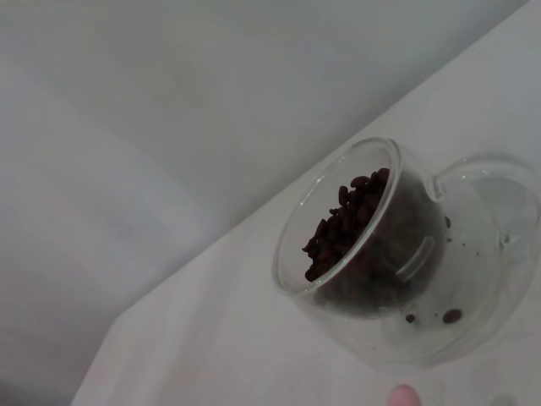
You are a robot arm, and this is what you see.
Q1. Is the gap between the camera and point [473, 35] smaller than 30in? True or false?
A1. true

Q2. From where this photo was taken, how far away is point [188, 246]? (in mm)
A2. approximately 602mm

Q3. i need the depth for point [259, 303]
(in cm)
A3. approximately 38.4cm

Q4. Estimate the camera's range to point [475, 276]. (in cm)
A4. approximately 21.1cm

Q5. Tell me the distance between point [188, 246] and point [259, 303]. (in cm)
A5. approximately 23.7cm

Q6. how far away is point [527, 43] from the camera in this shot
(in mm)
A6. approximately 287mm

